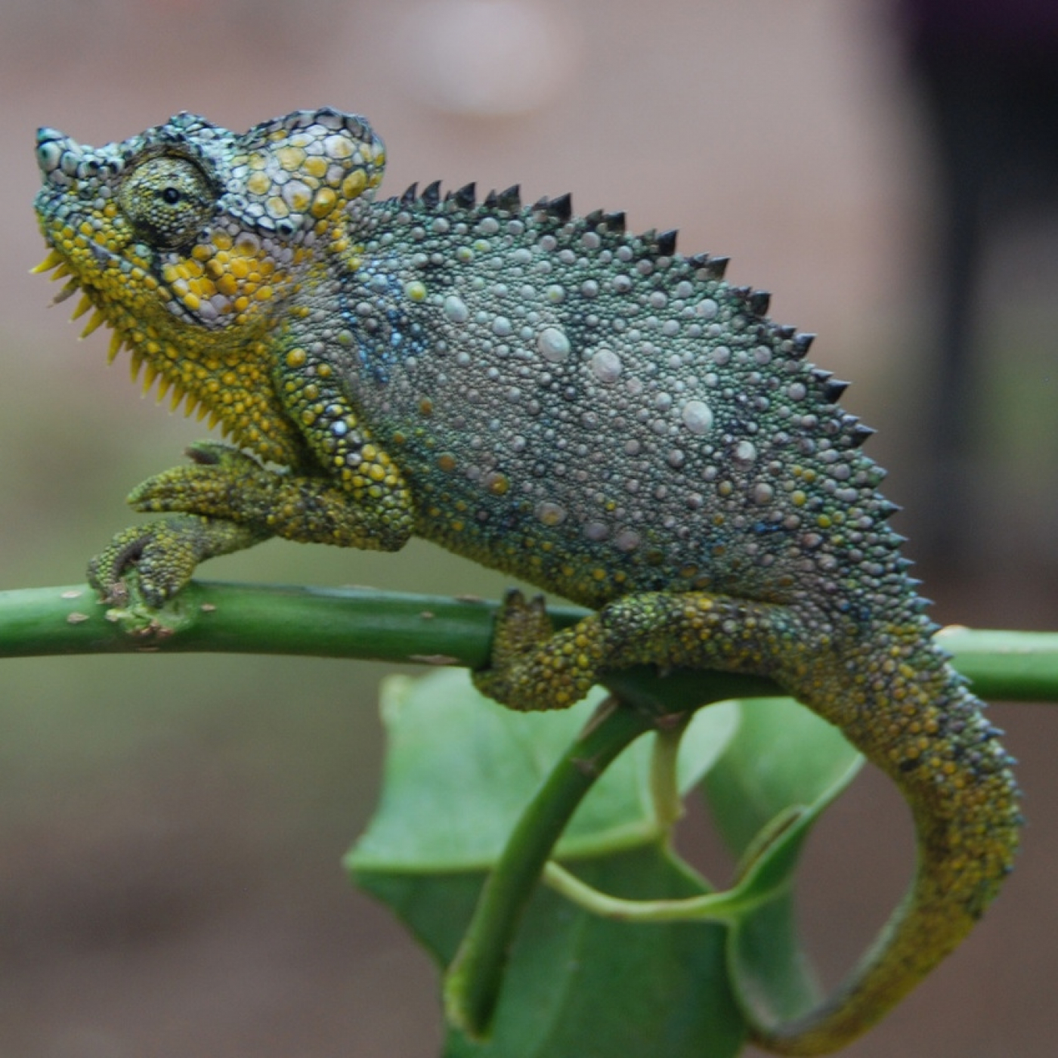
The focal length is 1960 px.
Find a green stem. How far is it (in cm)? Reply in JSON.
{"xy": [530, 864], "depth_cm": 18.7}
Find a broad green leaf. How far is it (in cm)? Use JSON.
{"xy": [500, 774], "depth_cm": 21.5}
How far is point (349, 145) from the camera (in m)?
0.180
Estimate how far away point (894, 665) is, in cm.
17.8
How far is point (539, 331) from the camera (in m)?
0.180
